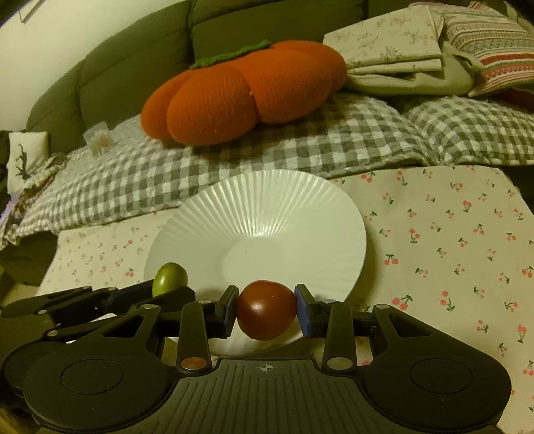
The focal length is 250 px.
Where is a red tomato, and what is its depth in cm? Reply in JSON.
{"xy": [266, 305], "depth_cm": 12.2}
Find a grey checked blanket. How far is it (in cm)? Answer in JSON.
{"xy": [354, 134], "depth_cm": 30.6}
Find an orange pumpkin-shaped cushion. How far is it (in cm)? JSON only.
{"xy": [214, 104], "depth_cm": 27.8}
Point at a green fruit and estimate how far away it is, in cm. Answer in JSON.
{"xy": [171, 276], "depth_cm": 17.9}
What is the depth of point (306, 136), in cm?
31.9
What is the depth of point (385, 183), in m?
0.263
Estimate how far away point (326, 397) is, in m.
0.045
